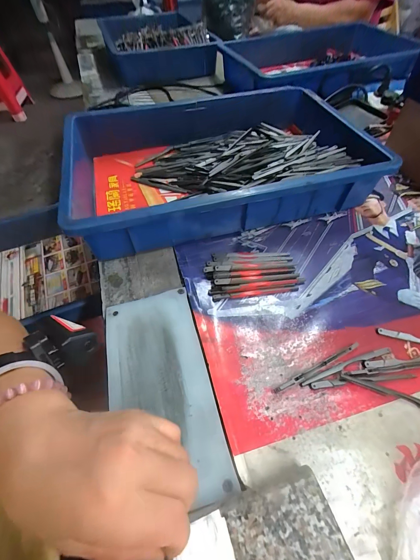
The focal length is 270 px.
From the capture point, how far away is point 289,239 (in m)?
0.374

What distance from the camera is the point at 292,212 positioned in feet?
1.232

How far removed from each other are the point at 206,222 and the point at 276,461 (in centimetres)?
26.0

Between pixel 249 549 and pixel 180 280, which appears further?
pixel 180 280

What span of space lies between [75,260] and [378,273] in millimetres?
573

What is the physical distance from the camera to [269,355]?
0.277 meters

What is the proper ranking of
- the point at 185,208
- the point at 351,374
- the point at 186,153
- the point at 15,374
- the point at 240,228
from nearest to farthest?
the point at 15,374
the point at 351,374
the point at 185,208
the point at 240,228
the point at 186,153

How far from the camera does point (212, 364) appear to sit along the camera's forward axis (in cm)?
27.1

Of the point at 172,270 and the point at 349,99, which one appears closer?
the point at 172,270

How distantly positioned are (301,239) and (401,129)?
0.895ft

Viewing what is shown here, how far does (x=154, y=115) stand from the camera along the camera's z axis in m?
0.474

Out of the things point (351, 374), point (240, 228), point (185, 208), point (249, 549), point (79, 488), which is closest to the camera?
point (79, 488)

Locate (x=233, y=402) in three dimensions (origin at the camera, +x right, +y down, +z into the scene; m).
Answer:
(0.021, 0.113, 0.249)

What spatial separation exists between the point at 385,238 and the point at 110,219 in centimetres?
36.1

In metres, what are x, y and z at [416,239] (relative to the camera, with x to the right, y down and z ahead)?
(0.279, -0.055, 0.365)

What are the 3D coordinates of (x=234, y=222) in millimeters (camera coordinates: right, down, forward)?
(32, -76, 355)

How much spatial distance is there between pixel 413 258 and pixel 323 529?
0.319 metres

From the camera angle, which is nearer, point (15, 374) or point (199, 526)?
point (199, 526)

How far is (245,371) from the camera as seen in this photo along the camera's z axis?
267 millimetres

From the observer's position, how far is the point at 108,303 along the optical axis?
1.042ft

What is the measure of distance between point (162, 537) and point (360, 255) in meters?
0.353

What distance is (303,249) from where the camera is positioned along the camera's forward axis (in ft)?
1.193

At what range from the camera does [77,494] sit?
139 mm
